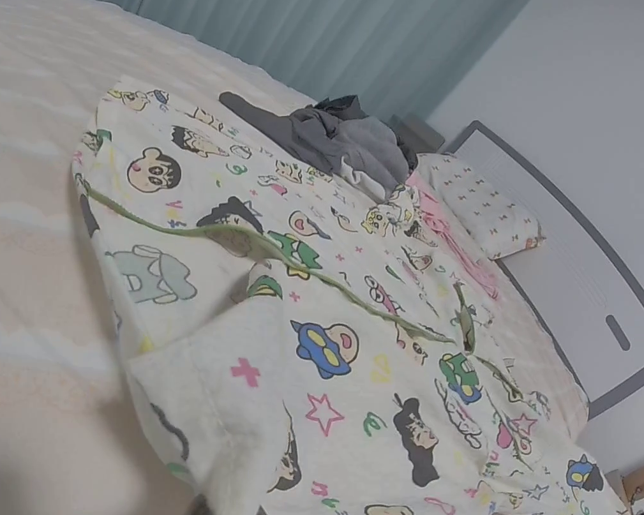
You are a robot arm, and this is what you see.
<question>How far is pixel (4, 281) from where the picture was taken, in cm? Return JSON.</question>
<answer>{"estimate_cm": 9.4}</answer>
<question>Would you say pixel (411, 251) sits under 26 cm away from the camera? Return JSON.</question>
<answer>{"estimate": false}</answer>
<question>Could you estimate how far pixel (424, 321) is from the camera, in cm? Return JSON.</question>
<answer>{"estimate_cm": 34.2}</answer>
